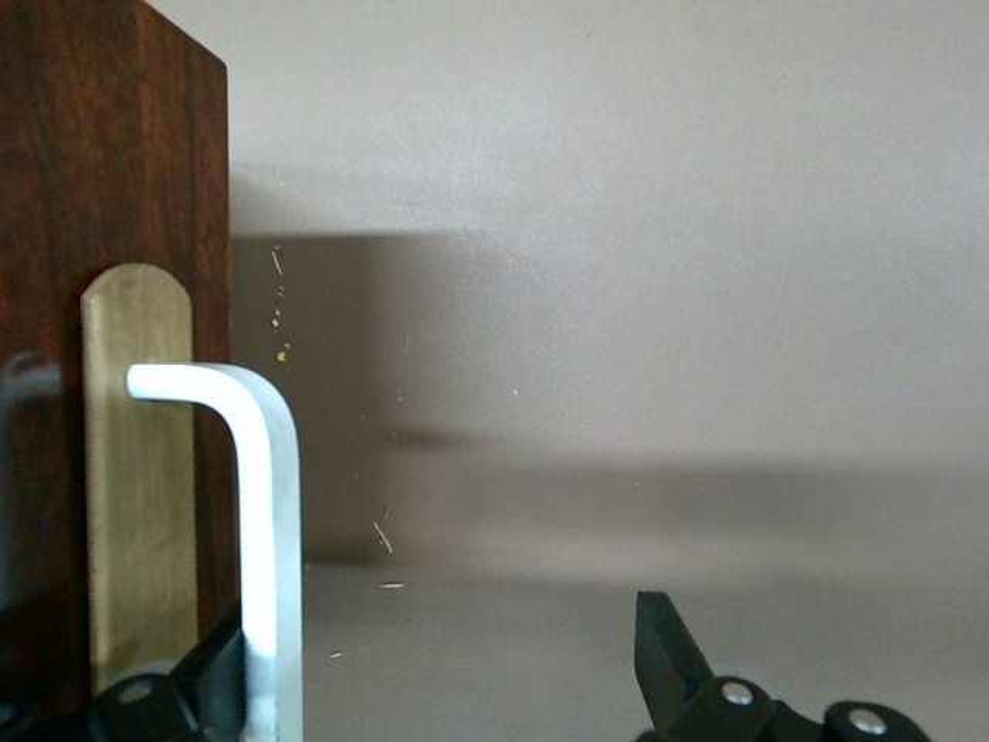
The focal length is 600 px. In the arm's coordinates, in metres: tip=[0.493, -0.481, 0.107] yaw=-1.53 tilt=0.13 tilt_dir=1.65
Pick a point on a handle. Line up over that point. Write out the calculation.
Handle: pixel (265, 512)
Spot straight below the gripper: (510, 487)
Offset right in the image ≈ -0.031 m
Offset up in the image ≈ 0.039 m, ignoring height (the point only appears below the landing spot because of the viewpoint)
Image right, in the arm's axes = (cos(yaw), sin(yaw)) = (cos(-1.53), sin(-1.53)) = (0.041, -0.999)
Image up, in the arm's axes = (-sin(yaw), cos(yaw)) = (0.999, 0.041)
Move = offset right × image right + offset up × image up = -0.031 × (0.041, -0.999) + 0.039 × (0.999, 0.041) = (0.038, 0.033) m
Goal = tip + move = (0.493, -0.481) + (0.038, 0.033) = (0.531, -0.448) m
Length of the move = √(0.038² + 0.033²) = 0.050 m
Already lined up (within 0.02 m)? 0.050 ≥ 0.02, so no
